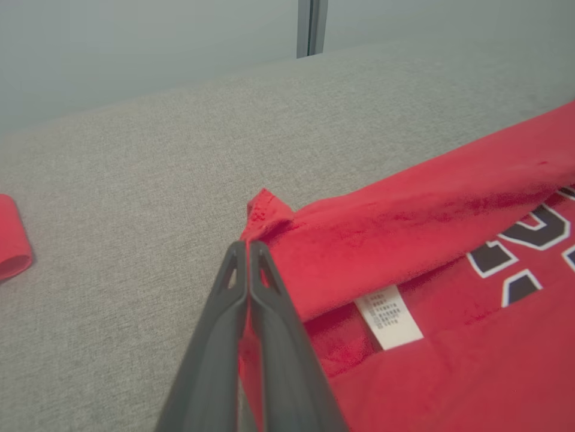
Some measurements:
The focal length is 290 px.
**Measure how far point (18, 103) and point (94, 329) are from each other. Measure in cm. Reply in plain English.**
58 centimetres

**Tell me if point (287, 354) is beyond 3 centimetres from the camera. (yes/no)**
Yes

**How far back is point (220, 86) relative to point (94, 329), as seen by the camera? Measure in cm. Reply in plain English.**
Looks like 19 centimetres.

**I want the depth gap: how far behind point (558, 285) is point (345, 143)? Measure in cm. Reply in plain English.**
Point (345, 143) sits 8 centimetres further back.

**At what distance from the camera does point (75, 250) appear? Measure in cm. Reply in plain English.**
Looks like 18 centimetres.

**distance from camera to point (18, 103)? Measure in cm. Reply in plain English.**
48 centimetres, roughly.

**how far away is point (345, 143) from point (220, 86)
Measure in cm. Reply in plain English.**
That's roughly 18 centimetres.

